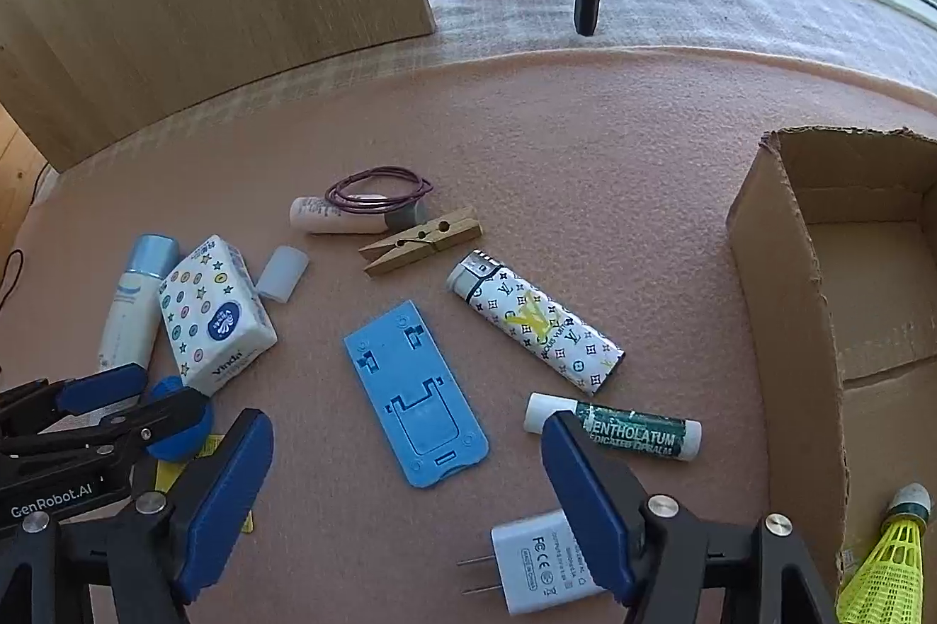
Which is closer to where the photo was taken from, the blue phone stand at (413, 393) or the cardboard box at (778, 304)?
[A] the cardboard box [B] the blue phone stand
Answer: [A] the cardboard box
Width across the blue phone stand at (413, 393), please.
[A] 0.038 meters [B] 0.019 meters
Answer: [A] 0.038 meters
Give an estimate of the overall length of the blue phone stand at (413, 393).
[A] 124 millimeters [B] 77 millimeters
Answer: [B] 77 millimeters
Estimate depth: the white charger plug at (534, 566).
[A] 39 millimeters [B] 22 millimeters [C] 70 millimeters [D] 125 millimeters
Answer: [D] 125 millimeters
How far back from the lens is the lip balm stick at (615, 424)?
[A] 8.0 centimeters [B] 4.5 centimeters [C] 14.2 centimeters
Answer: [C] 14.2 centimeters
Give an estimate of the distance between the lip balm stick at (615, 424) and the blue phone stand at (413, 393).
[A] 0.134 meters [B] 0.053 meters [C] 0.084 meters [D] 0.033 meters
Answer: [C] 0.084 meters
